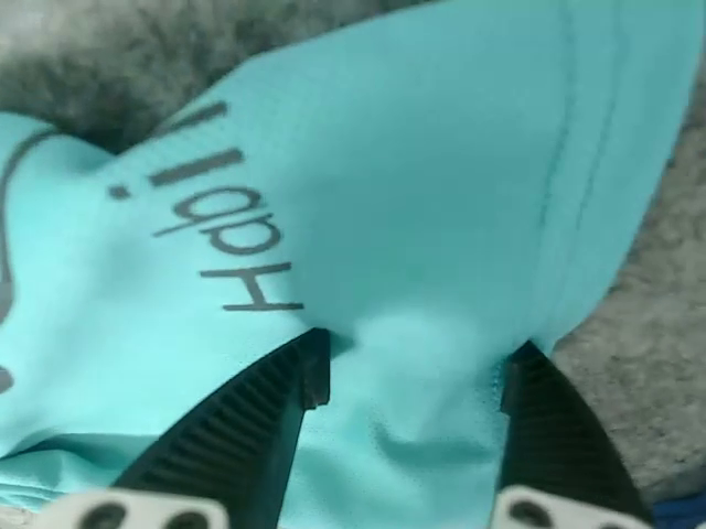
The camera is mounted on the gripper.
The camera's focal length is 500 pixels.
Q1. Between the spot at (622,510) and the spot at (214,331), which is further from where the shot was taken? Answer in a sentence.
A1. Between the spot at (214,331) and the spot at (622,510), the more distant from the lens is the spot at (214,331).

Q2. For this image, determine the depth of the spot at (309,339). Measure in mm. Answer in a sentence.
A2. The spot at (309,339) appears at a camera distance of 126 millimetres.

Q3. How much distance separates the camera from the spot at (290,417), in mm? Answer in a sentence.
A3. Along the camera's viewing axis, the spot at (290,417) is 107 millimetres out.

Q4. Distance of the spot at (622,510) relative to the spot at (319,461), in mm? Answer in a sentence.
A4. The vector from the spot at (319,461) to the spot at (622,510) has a length of 101 millimetres.

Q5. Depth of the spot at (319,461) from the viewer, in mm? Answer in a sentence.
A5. In camera coordinates, the spot at (319,461) has a depth of 158 millimetres.

